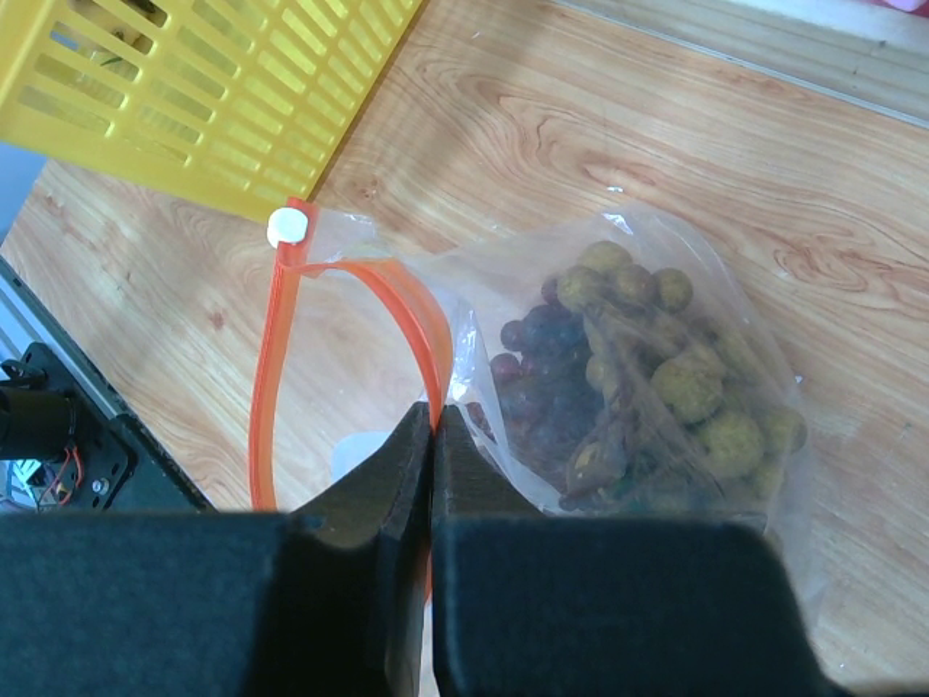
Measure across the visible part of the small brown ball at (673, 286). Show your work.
Real size ≈ 2.4 cm
Edge pixels: (671, 269), (678, 311)
Size in the image = sqrt((678 - 671)^2 + (311 - 269)^2) = 43 px
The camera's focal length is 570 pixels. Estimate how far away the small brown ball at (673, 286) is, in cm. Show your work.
Distance from the camera = focal length * real size / size in the image = 570 * 2.4 / 43 = 31.8 cm
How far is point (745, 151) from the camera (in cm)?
32.0
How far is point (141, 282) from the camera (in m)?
0.519
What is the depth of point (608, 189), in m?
0.350
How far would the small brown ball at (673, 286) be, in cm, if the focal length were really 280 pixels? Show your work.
Distance from the camera = focal length * real size / size in the image = 280 * 2.4 / 43 = 15.6 cm
